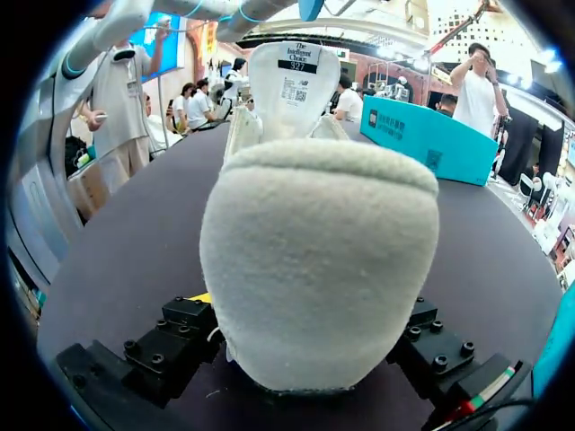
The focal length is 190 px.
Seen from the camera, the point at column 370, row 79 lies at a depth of 451.1 centimeters.
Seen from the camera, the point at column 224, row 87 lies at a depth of 233.7 centimeters.
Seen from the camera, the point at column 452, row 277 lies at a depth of 14.0 centimeters.
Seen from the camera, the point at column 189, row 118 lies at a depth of 199.0 centimeters.
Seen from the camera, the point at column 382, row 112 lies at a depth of 41.9 centimeters.
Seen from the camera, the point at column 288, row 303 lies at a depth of 4.4 centimeters.
